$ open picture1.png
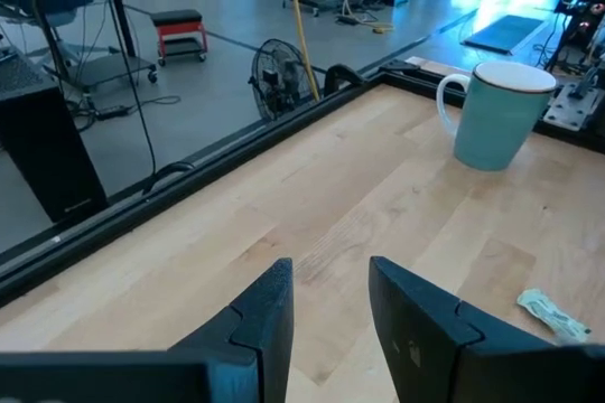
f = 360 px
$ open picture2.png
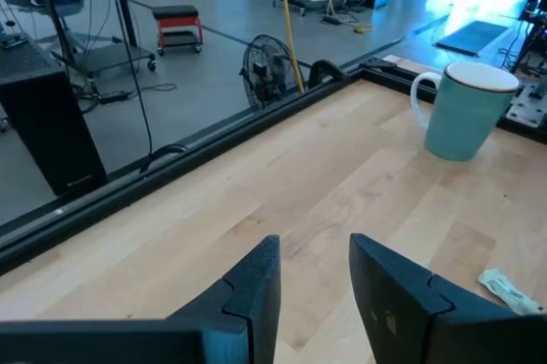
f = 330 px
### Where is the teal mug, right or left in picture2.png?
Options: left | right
right

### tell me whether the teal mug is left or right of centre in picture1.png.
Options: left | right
right

